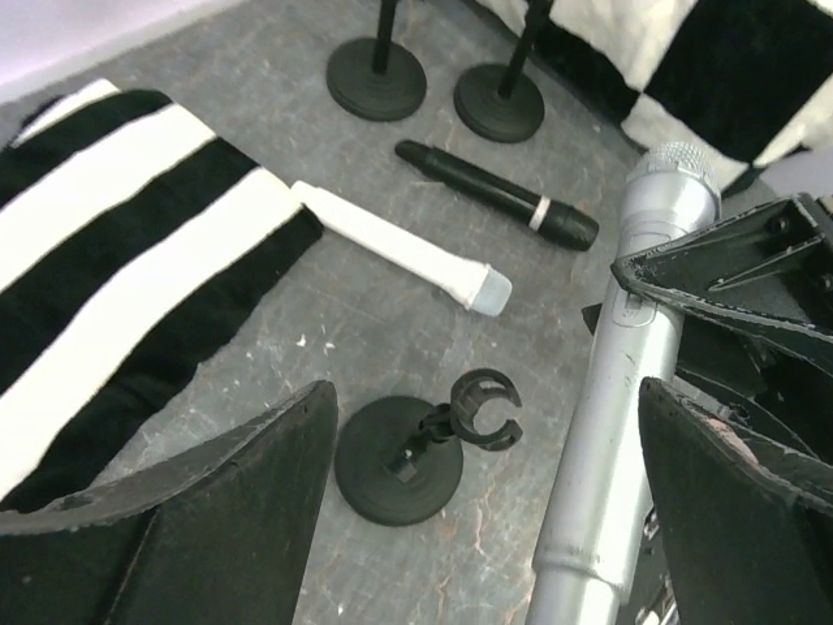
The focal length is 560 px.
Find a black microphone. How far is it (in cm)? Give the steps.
Pixel: (553, 218)
Edges: (400, 143), (594, 240)
Span in the image = sqrt((594 - 400)^2 + (240 - 143)^2) = 217 px
Real span: about 23.2 cm
Distance = focal length * real span / span in the image = 560 * 23.2 / 217 = 59.9 cm
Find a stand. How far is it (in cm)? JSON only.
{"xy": [374, 70], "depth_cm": 62.2}
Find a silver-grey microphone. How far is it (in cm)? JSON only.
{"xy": [599, 504], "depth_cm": 17.4}
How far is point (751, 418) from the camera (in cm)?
24.6
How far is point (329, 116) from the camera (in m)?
0.61
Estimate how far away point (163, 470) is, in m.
0.09
